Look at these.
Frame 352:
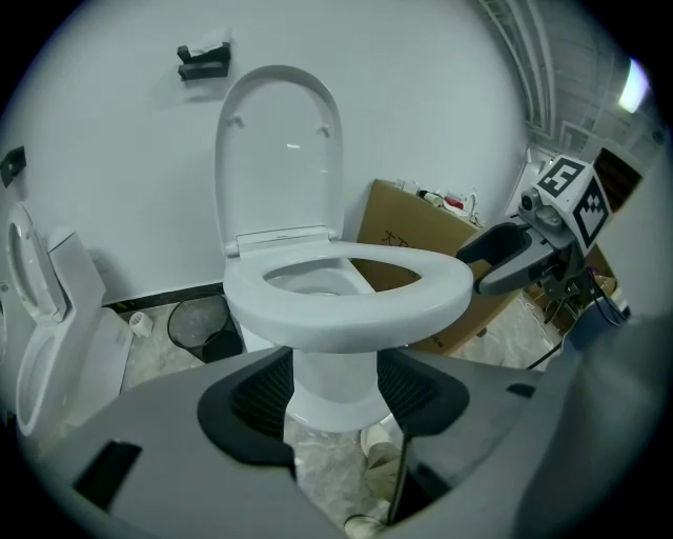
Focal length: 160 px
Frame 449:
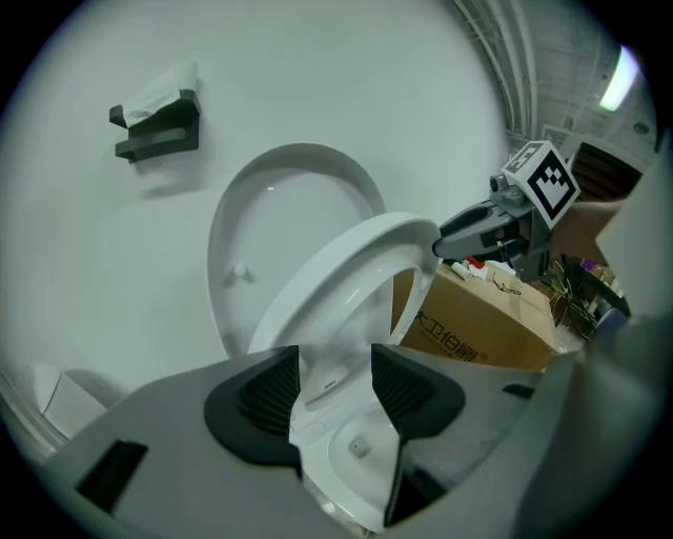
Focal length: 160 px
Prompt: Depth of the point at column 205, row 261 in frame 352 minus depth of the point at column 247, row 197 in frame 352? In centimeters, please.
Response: 28.0

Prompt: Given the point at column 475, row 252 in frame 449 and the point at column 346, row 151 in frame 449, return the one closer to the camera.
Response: point at column 475, row 252 in frame 449

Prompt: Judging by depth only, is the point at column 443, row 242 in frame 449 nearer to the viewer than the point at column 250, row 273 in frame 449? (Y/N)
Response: Y

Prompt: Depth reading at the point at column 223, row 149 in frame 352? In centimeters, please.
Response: 30.1

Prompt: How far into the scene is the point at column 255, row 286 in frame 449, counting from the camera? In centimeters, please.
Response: 22.8

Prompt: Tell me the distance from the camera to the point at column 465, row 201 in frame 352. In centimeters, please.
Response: 96.4

